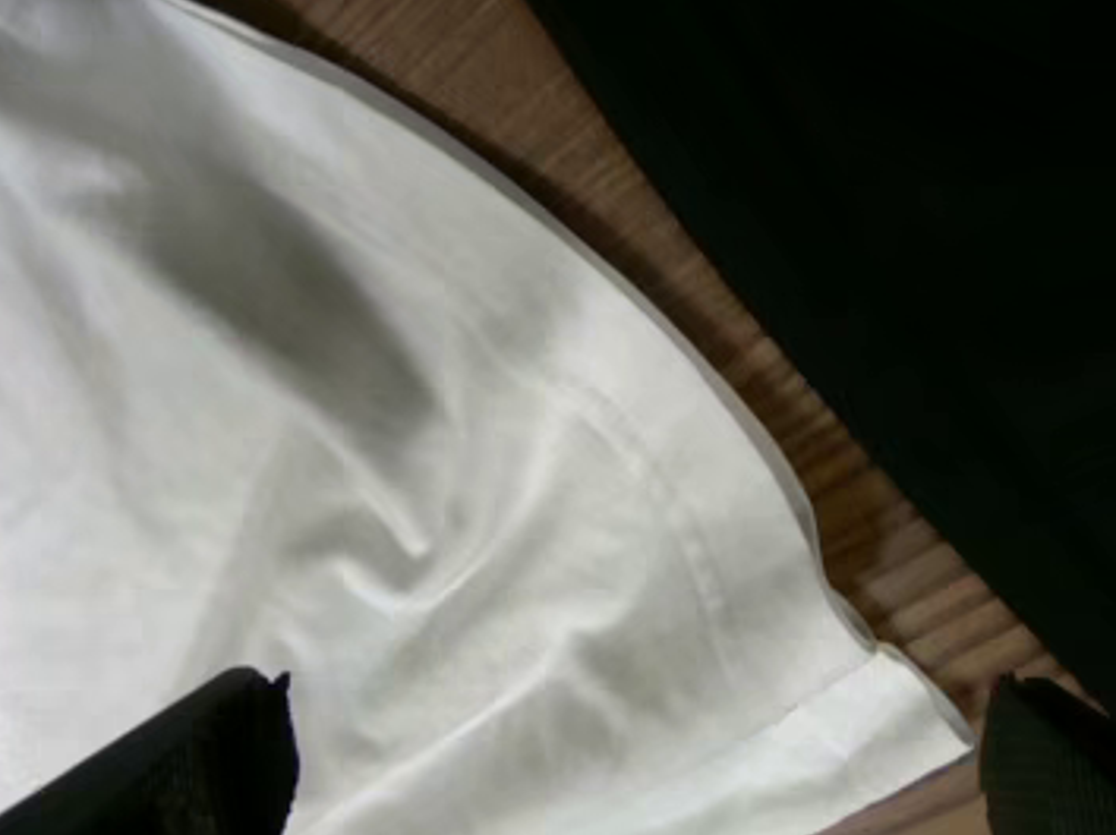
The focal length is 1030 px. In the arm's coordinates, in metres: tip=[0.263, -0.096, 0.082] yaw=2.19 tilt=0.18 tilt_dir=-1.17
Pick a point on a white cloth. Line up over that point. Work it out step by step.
White cloth: pixel (152, 392)
Spot straight below the gripper: (735, 343)
Offset right in the picture ~ -0.120 m
Offset up in the picture ~ -0.020 m
Picture right, in the arm's axes = (cos(yaw), sin(yaw)) = (cos(2.19), sin(2.19)) = (-0.580, 0.814)
Picture up, in the arm's axes = (-sin(yaw), cos(yaw)) = (-0.814, -0.580)
Move = offset right * picture right + offset up * picture up = -0.120 * (-0.580, 0.814) + (-0.020) * (-0.814, -0.580) = (0.086, -0.086) m
Target = tip + move = (0.263, -0.096) + (0.086, -0.086) = (0.349, -0.182) m
Length of the move = sqrt(0.086**2 + (-0.086)**2) = 0.122 m
Lined up before the move (within 0.02 m)? 0.122 >= 0.02, so no
